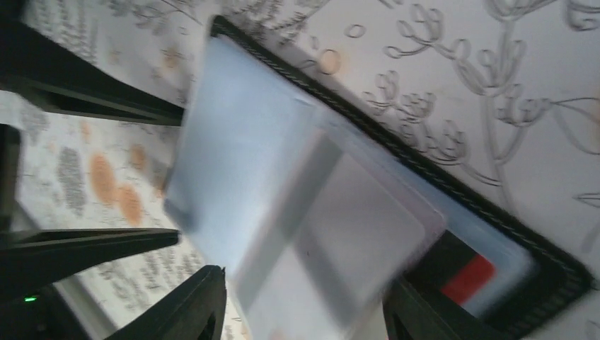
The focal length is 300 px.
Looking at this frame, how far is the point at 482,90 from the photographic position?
0.281ft

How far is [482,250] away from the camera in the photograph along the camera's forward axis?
0.291 feet

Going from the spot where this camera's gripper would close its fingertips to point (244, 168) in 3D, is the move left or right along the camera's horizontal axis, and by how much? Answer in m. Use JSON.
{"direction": "left", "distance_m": 0.025}

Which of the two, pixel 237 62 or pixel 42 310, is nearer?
pixel 237 62

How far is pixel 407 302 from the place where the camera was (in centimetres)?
7.8

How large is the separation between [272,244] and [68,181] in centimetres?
24.4

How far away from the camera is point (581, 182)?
7.7cm

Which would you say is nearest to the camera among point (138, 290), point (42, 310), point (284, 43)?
point (284, 43)

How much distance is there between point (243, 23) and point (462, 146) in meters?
0.100

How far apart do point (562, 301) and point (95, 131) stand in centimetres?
27.0

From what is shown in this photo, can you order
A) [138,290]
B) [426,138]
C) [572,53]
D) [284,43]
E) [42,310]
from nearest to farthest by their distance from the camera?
[572,53], [426,138], [284,43], [138,290], [42,310]

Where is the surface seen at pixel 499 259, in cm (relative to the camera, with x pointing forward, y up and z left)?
(8.7, -2.5, -5.7)

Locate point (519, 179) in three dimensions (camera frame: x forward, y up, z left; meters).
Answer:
(0.084, -0.002, -0.061)

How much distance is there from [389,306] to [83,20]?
25.7cm

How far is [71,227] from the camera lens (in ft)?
0.913

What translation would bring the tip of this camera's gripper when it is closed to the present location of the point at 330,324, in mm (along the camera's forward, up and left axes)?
(9, -18, -8)

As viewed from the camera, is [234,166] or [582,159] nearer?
[582,159]

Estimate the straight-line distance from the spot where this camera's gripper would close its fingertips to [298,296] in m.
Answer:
0.021

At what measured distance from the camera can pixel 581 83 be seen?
0.074 m

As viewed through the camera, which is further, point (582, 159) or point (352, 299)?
point (352, 299)

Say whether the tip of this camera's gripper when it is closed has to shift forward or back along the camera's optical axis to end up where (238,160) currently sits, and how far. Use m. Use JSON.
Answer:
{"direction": "forward", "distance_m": 0.032}

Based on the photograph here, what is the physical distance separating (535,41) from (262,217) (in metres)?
0.103

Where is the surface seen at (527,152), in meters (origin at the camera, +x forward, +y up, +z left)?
(0.082, 0.005, -0.062)

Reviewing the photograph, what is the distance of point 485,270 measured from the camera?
0.291ft

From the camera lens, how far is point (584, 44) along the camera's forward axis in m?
0.073

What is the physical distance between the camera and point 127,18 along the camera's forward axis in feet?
0.581

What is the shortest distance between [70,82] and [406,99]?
0.122 m
